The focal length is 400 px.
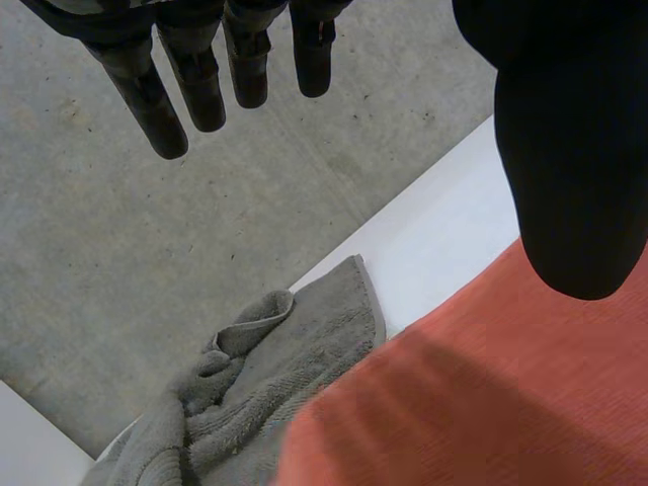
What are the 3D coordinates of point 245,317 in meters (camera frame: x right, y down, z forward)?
(-0.094, 0.084, 0.472)

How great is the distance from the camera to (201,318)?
0.638 metres

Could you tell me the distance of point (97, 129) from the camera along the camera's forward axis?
0.578 metres

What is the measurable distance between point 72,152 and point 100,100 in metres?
0.086

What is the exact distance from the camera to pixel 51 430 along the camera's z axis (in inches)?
22.39

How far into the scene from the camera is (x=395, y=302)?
0.363 metres

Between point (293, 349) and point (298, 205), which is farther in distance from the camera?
point (298, 205)

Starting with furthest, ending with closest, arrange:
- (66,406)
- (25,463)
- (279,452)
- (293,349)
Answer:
(66,406) > (25,463) > (293,349) > (279,452)

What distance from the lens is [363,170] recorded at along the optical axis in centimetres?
68.9

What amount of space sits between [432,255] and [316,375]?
167mm

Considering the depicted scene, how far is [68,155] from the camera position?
0.570 metres

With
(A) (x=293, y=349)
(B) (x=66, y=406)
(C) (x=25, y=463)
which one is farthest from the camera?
(B) (x=66, y=406)

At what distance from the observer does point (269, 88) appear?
0.636 meters

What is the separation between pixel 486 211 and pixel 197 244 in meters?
0.431

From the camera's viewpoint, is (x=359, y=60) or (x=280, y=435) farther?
(x=359, y=60)

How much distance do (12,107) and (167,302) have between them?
34.6 cm

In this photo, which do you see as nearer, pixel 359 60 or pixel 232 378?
pixel 232 378

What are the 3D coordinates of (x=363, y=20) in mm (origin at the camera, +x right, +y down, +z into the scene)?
(66, -381, 666)

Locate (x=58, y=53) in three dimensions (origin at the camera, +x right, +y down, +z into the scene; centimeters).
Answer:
(-37.7, -27.4, 55.7)

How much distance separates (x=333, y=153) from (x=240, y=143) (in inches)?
6.09

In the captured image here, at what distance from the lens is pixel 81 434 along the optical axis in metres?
0.605

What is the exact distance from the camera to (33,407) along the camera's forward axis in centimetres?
58.4

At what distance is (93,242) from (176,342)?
19.8 centimetres
